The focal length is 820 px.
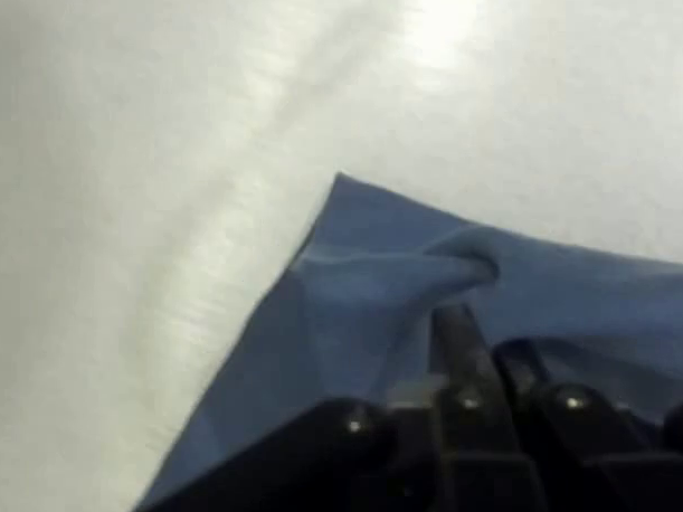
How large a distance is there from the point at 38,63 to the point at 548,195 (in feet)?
0.70

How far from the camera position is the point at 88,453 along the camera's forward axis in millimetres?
323

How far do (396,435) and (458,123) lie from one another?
20.0cm

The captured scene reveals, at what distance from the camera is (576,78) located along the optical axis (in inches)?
11.77

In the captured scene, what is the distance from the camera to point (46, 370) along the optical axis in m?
0.33

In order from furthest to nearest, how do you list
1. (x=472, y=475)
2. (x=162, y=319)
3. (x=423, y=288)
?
(x=162, y=319), (x=423, y=288), (x=472, y=475)

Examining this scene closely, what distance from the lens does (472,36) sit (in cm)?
30.6

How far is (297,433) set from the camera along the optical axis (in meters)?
0.12

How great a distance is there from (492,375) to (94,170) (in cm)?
23.7

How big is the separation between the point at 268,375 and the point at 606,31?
175mm

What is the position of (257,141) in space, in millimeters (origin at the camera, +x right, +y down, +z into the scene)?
(-33, -45, 319)

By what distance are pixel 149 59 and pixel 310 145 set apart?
0.08 m

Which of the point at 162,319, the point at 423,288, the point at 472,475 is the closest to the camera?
the point at 472,475

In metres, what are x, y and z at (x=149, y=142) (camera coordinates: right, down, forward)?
(-0.077, -0.046, 0.327)

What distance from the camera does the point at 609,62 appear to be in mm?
297

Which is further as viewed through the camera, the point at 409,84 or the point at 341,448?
the point at 409,84

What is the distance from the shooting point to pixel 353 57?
0.31 meters

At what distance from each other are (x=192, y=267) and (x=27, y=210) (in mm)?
76

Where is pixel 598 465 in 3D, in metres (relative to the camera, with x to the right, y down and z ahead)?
(0.032, 0.027, 0.105)

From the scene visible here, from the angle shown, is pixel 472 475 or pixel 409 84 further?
pixel 409 84

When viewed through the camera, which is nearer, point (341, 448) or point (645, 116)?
point (341, 448)

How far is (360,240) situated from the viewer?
302 mm

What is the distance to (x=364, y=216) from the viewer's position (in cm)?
30.5
